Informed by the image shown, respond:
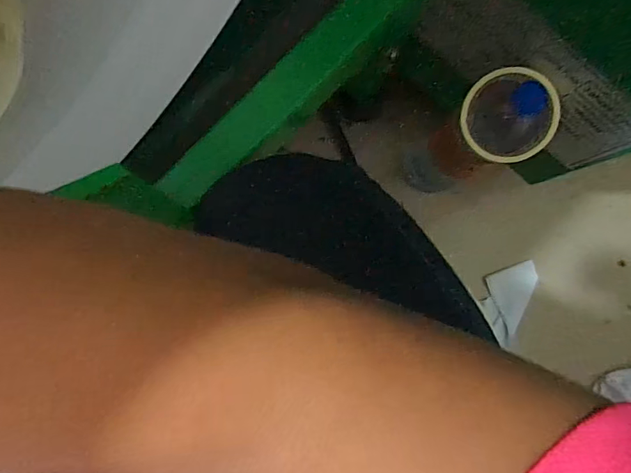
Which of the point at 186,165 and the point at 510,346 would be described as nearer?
the point at 186,165

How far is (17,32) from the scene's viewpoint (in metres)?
0.32

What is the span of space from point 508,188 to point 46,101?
855 mm

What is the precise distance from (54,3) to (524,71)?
1.393 feet

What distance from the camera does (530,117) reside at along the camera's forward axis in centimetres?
46.7

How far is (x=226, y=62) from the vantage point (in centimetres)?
38.3

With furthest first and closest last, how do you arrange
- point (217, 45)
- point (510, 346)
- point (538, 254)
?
1. point (538, 254)
2. point (510, 346)
3. point (217, 45)

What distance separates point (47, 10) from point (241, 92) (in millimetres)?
177

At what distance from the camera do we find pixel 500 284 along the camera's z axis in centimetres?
73.7

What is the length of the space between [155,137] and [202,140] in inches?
1.82

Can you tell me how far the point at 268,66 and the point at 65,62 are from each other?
0.587 ft

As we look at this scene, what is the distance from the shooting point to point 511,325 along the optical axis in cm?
74.4

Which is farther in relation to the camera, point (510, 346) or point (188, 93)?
point (510, 346)

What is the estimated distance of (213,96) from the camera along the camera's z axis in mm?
390

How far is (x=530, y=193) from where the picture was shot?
0.92 metres

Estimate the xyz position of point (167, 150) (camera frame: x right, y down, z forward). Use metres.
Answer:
(-0.127, -0.074, 0.394)

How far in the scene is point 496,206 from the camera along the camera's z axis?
1007mm

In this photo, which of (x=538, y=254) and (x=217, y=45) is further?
(x=538, y=254)

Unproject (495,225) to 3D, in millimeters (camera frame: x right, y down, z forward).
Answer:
(384, -23, 1015)

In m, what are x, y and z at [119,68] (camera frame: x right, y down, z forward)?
(-0.175, -0.150, 0.411)

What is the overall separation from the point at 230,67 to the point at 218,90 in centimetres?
2.1

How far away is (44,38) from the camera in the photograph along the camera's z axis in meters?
0.39

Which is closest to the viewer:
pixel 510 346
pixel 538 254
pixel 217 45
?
pixel 217 45
